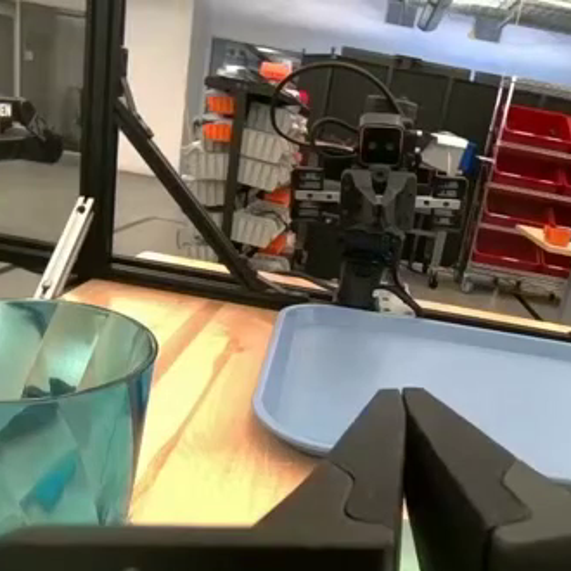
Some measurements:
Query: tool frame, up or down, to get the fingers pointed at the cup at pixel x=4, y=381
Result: down
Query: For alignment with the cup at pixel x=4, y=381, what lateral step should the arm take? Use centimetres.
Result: 14 centimetres to the left
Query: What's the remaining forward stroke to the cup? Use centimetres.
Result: 10 centimetres
